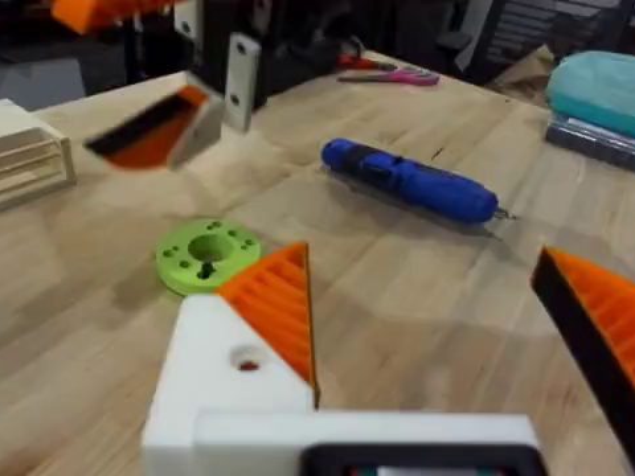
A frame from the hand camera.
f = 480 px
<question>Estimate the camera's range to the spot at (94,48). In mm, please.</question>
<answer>~3156 millimeters</answer>
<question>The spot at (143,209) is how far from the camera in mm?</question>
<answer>~467 millimeters</answer>
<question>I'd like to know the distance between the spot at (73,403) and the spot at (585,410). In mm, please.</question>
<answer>~354 millimeters</answer>
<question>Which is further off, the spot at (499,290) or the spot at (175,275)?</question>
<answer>the spot at (499,290)</answer>
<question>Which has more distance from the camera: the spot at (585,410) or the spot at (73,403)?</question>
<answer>the spot at (585,410)</answer>
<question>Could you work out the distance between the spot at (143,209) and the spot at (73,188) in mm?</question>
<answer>~78 millimeters</answer>
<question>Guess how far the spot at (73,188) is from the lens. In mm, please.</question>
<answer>~479 millimeters</answer>
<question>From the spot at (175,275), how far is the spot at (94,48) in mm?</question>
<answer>~3347 millimeters</answer>
